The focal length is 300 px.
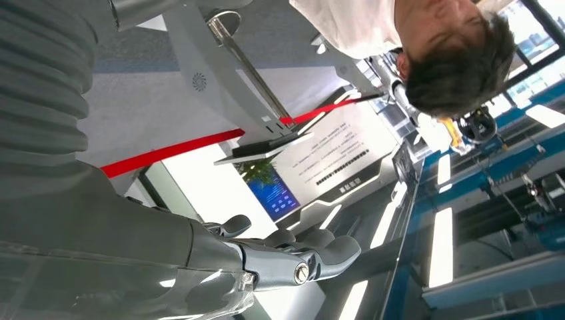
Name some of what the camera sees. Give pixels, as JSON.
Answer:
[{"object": "display screen", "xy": [276, 193]}]

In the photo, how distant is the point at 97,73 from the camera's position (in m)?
1.795
